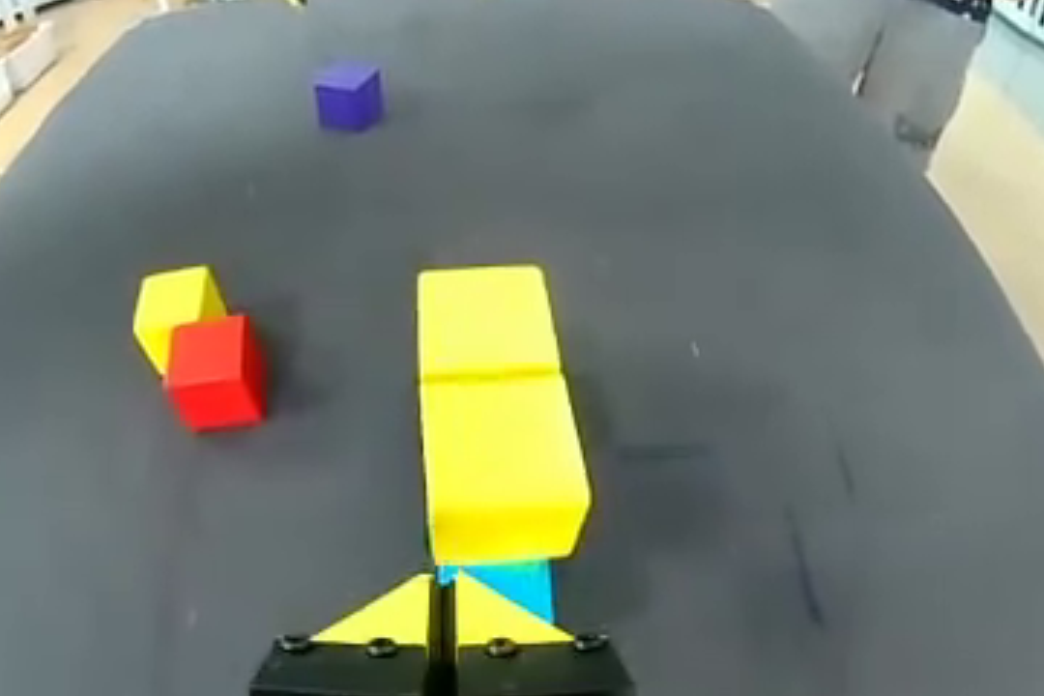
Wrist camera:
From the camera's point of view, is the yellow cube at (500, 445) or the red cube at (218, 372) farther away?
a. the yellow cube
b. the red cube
b
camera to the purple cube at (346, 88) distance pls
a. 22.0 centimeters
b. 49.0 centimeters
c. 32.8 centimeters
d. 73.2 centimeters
c
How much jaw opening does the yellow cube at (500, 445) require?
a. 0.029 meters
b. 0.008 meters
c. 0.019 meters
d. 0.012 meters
a
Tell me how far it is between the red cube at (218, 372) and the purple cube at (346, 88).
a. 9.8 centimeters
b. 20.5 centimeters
b
